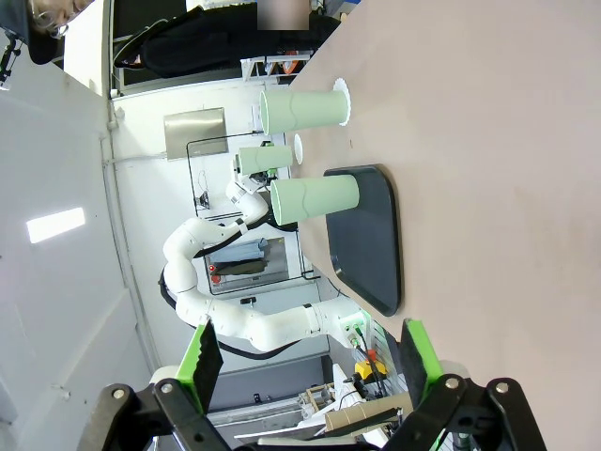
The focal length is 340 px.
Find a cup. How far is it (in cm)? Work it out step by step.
Pixel: (299, 199)
Edges: (311, 178), (319, 214)
Span in the image = √((319 - 311)² + (214 - 178)²) = 37 px
True span ≈ 6.8 cm
Depth = focal length · true span / span in the image = 340 · 6.8 / 37 = 62.5 cm
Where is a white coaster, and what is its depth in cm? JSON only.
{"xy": [339, 85], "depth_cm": 63.0}
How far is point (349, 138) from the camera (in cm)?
64.1
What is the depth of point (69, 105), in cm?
260.8
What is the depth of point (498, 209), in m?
0.306
